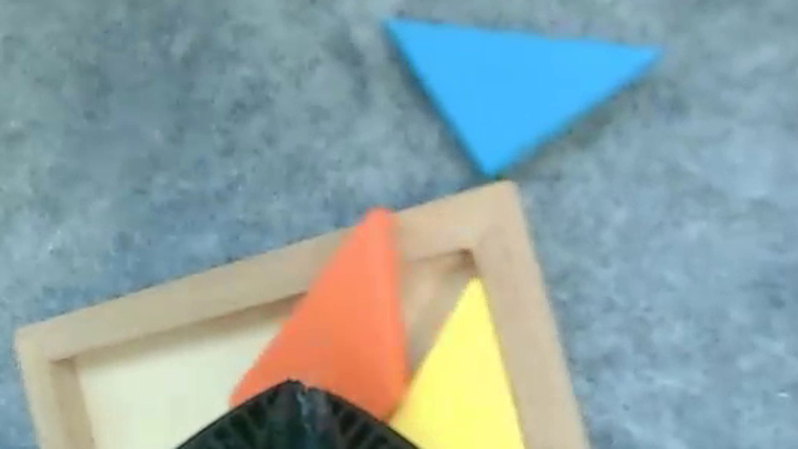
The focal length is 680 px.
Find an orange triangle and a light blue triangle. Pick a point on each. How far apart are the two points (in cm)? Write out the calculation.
Orange triangle: pixel (341, 342), depth ~ 15.0 cm
Light blue triangle: pixel (508, 89), depth ~ 13.7 cm
Offset across the image ~ 6.2 cm
Depth offset = 15.0 - 13.7 = 1.3 cm
Total distance = sqrt(offset across the image**2 + depth offset**2) = sqrt(6.2**2 + 1.3**2) = 6.3 cm
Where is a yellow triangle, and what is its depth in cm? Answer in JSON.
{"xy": [458, 413], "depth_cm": 14.4}
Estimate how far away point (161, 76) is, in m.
0.182
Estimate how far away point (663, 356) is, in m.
0.134
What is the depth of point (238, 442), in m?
0.105
